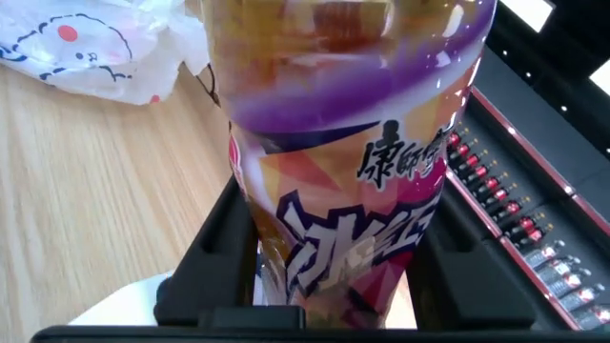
The camera sees the scanner at <125, 307> at a depth of 0.138 m.
The direct distance between the surface at <231, 78> and the scanner at <125, 307> works out to 0.129 m.
Measured in 3D, the distance from the surface at <198, 319> to the surface at <118, 262> is 0.181 m.
The distance from the camera to the surface at <282, 292> is 0.093 m.
The surface at <198, 319> sits 0.062 m from the camera.
The distance from the camera to the surface at <79, 302> is 0.172 m.
